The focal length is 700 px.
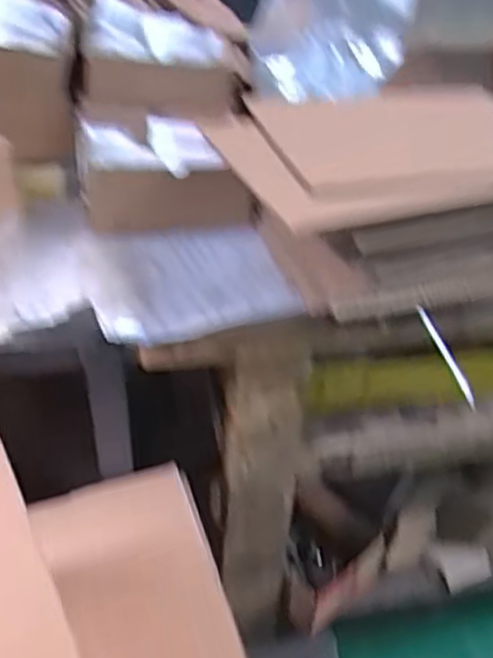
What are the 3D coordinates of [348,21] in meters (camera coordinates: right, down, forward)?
(0.142, -0.425, 0.966)

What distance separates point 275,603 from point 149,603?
1.171 ft

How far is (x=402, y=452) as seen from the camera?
87.7cm

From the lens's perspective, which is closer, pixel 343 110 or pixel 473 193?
pixel 473 193

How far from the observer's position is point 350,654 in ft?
3.831

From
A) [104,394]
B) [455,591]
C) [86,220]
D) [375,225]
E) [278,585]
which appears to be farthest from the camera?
[455,591]

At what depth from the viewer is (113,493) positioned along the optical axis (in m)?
0.793

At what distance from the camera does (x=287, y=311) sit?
28.29 inches

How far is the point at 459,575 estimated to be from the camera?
1.126 metres

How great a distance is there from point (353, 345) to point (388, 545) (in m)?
0.445

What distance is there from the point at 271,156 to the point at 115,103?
11.64 inches

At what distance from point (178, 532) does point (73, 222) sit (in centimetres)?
37.3

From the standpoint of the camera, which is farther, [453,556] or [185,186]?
[453,556]

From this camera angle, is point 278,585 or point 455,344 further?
point 278,585

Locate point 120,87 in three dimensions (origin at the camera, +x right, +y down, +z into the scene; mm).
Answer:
(-154, -295, 866)

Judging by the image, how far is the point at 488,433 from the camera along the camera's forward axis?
887 mm

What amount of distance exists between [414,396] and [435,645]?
1.812 ft

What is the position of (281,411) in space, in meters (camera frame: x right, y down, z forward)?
(0.041, 0.095, 0.807)

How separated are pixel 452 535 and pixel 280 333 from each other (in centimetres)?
59.7

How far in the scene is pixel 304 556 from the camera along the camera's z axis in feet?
3.690

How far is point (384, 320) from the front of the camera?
0.721 meters

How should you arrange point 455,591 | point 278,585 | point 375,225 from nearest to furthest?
point 375,225, point 278,585, point 455,591

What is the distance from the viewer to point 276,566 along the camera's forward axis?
99.1cm
